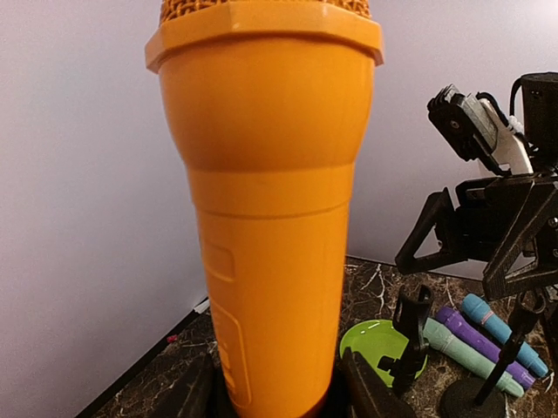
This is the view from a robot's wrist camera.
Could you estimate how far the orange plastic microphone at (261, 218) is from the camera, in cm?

approx. 5.1 centimetres

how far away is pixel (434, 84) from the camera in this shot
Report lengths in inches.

approx. 22.0 inches

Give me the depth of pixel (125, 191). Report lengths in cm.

approx. 40.6 centimetres

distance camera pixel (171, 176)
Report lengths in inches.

approx. 19.3 inches

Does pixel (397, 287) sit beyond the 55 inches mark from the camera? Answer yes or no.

no

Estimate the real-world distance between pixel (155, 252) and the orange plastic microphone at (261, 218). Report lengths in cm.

approx. 47.5 centimetres

